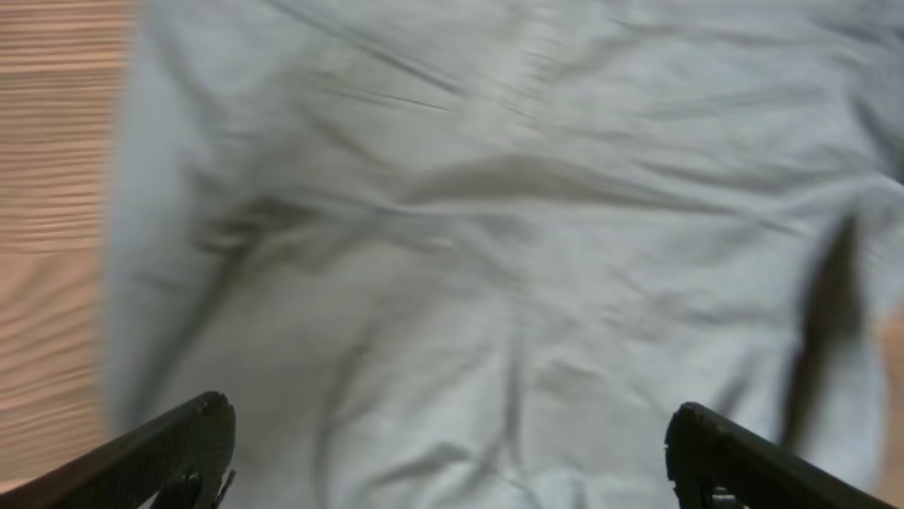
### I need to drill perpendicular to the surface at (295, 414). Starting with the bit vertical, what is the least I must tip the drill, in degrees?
About 0°.

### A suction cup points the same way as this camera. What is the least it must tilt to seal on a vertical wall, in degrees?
About 76°.

